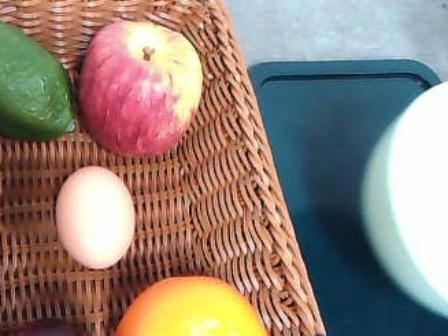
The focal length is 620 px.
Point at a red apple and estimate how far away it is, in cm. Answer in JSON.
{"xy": [141, 80], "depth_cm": 32.8}
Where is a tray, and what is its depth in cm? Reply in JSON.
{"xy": [326, 110], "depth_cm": 45.0}
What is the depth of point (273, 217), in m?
0.336
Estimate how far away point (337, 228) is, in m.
0.414
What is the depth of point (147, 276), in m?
0.365
